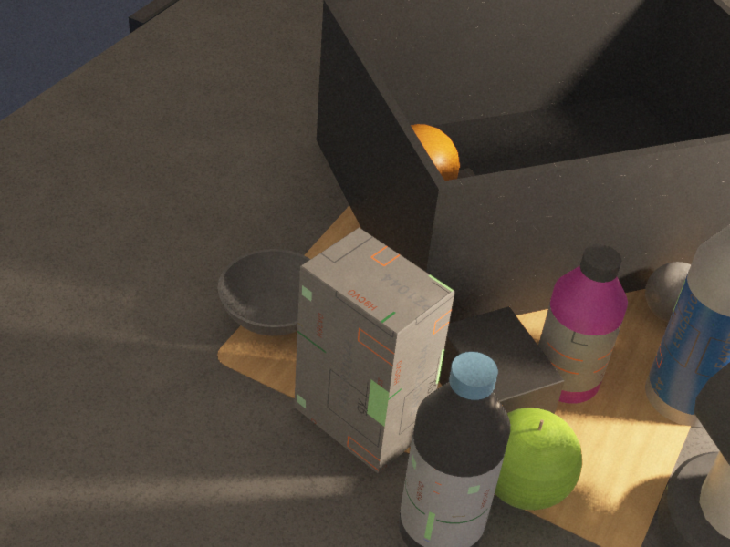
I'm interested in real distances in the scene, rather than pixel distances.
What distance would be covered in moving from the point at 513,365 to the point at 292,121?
447 mm

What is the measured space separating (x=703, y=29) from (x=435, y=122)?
0.974ft

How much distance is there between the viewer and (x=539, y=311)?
1.00m

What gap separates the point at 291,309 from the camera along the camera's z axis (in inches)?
38.17

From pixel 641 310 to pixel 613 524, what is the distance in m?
0.25

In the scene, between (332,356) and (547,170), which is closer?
(332,356)

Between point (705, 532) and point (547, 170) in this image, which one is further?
point (547, 170)

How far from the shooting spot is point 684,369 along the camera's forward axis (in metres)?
0.87

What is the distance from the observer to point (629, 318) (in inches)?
39.31

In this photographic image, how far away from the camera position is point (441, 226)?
0.88m

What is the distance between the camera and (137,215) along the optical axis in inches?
41.51

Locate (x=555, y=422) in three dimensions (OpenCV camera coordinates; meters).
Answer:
(0.144, 0.113, 0.812)

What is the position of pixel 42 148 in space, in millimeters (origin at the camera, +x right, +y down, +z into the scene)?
(-336, -131, 1120)

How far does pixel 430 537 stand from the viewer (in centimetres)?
78.0

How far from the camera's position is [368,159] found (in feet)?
3.29

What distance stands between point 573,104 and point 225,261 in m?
0.47

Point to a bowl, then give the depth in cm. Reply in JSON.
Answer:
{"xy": [263, 291], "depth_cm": 98.3}

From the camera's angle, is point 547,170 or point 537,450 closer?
point 537,450
